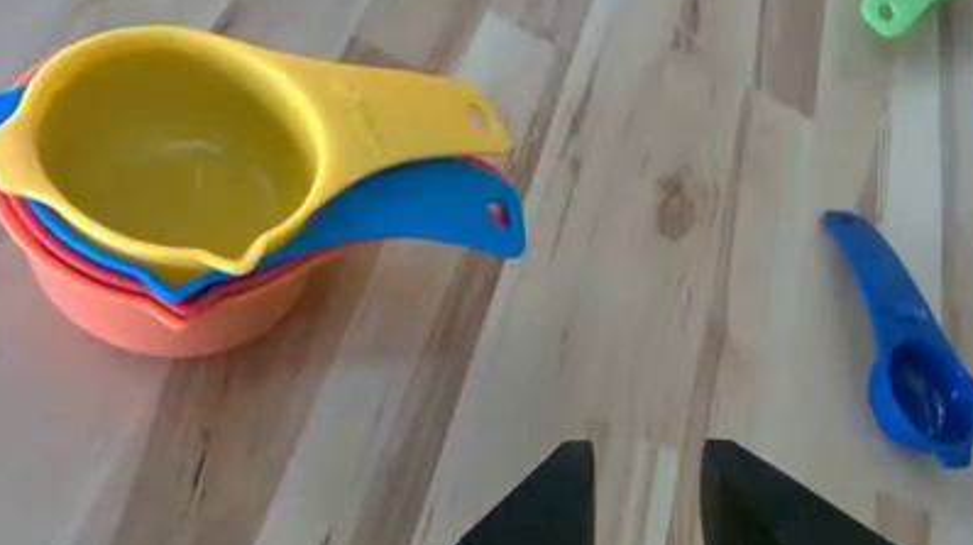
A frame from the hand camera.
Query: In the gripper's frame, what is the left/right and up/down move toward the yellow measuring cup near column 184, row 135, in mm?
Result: The in-plane displacement from the gripper axis to the yellow measuring cup near column 184, row 135 amounts to 130 mm left and 33 mm up.
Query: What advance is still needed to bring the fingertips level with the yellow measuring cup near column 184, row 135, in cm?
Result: 14.4 cm from the fingertips.
